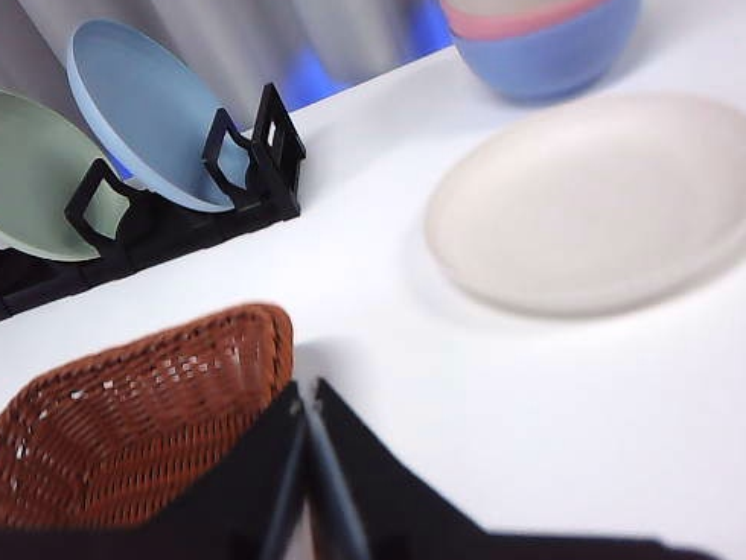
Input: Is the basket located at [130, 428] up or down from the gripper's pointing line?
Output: down
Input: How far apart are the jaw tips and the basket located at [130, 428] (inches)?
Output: ~13.2 in
